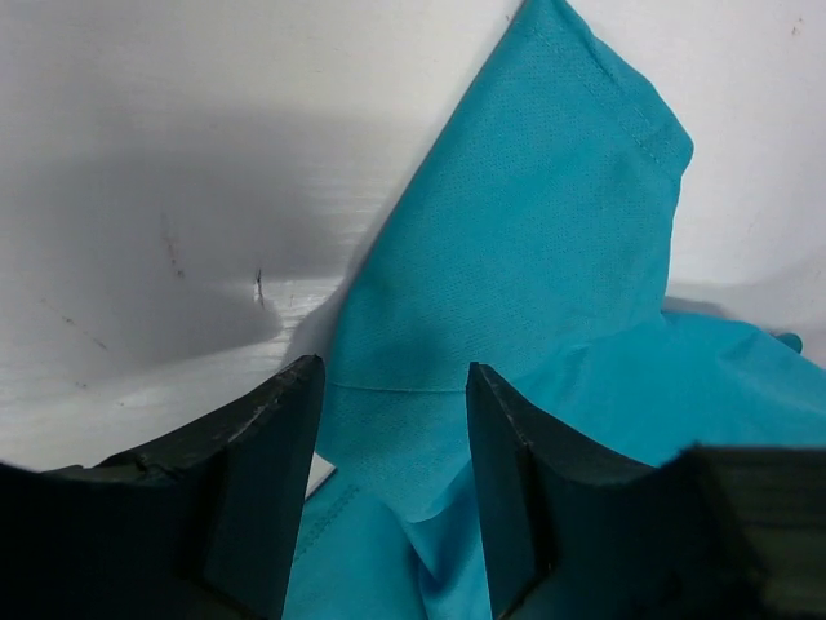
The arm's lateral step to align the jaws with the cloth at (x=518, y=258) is forty-three millimetres to the right.
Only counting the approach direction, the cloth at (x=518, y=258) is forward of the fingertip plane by forty-nine millimetres.
